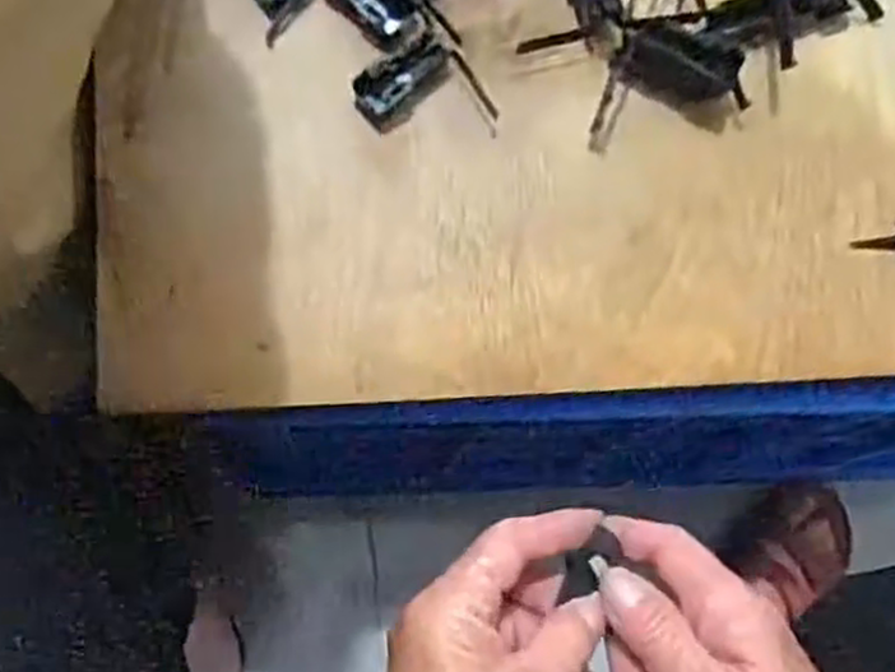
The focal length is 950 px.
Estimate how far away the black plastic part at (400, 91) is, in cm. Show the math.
Edges: (361, 116), (440, 41)
Actual size ≈ 4.9 cm
Apparent size = √((440 - 361)² + (116 - 41)²) = 109 px
Distance = focal length · actual size / apparent size = 950 · 4.9 / 109 = 42.7 cm
